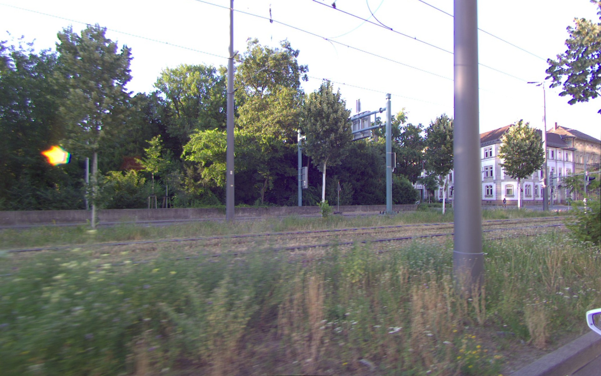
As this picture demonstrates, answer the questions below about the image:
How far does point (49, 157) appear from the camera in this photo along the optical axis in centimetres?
2030

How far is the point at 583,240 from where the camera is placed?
6395 millimetres

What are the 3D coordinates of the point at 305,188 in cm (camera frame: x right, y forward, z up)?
(25, 3149, 20)

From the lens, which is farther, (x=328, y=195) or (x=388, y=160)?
(x=328, y=195)

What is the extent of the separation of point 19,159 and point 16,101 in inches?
147

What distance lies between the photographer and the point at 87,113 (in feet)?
34.0

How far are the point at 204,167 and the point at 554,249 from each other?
2382 cm

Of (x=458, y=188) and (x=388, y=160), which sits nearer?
(x=458, y=188)

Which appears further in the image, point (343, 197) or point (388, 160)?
point (343, 197)

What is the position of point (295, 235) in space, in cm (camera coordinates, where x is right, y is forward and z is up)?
(-23, 1008, -140)

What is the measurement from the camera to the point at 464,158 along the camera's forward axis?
395 cm

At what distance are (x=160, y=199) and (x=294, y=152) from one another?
549 inches

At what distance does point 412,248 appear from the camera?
203 inches

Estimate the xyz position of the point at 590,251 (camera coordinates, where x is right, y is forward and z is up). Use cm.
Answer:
(514, 551, -105)

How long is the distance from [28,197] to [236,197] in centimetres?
1516

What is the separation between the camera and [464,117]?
3978 millimetres

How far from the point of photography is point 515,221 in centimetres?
1499

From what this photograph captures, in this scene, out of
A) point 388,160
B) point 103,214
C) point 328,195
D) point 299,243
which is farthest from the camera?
point 328,195

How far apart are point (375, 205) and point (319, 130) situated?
62.7ft

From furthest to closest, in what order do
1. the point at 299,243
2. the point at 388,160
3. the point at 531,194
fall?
1. the point at 531,194
2. the point at 388,160
3. the point at 299,243

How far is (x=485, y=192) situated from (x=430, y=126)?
5187cm

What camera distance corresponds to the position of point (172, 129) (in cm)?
3865

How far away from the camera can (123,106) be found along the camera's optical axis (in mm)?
11697
